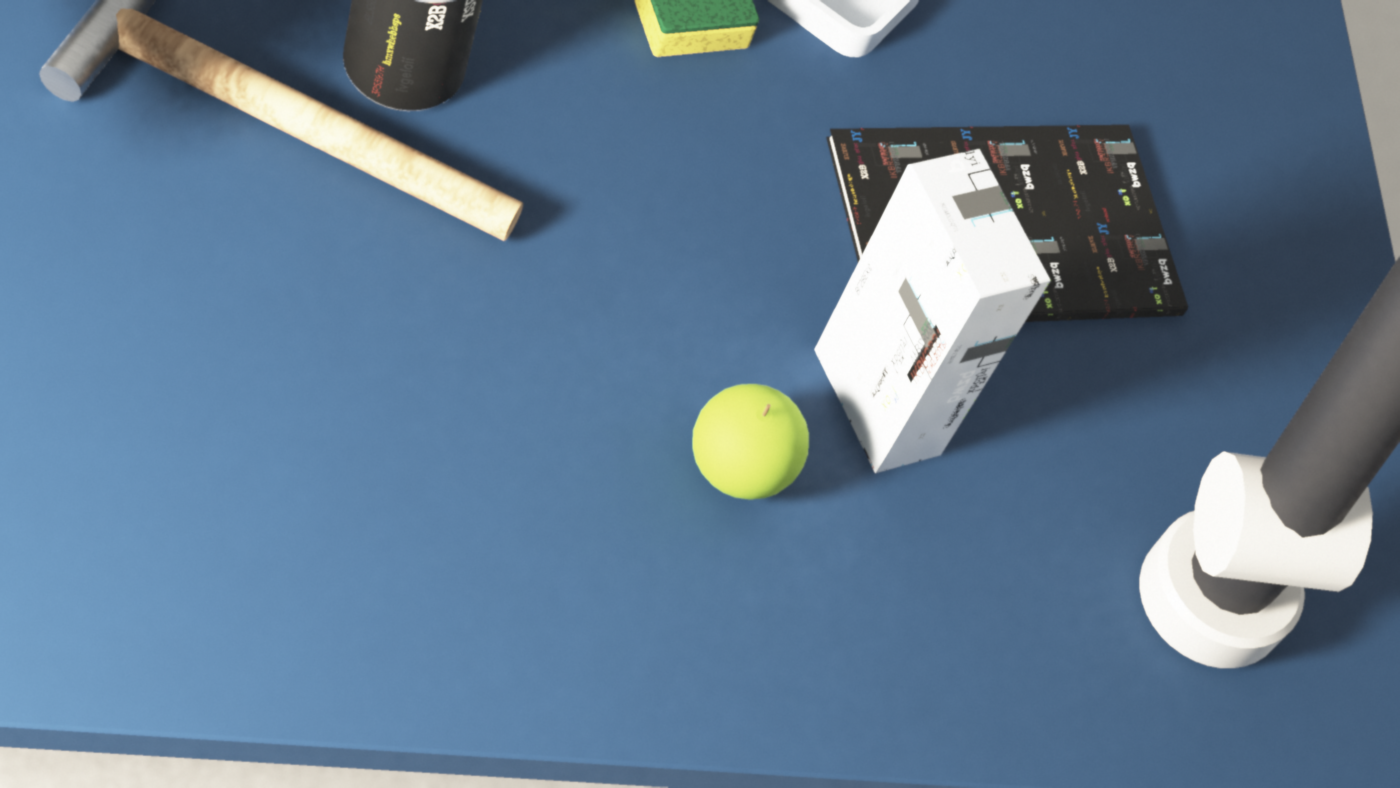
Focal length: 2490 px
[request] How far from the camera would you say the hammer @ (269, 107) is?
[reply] It's about 1.44 meters away.
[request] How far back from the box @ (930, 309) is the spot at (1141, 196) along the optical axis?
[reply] By about 0.25 meters.
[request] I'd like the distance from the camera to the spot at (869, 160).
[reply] The camera is 1.53 meters from the spot at (869, 160).
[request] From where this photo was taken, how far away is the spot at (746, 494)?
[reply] 1.37 meters or so.
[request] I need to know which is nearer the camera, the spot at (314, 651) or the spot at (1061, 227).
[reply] The spot at (314, 651) is nearer.
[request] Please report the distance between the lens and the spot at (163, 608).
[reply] It's about 1.29 meters away.
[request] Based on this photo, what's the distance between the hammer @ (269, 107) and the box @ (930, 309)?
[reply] Roughly 0.41 meters in a straight line.
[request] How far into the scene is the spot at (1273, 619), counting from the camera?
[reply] 1.40 meters, roughly.
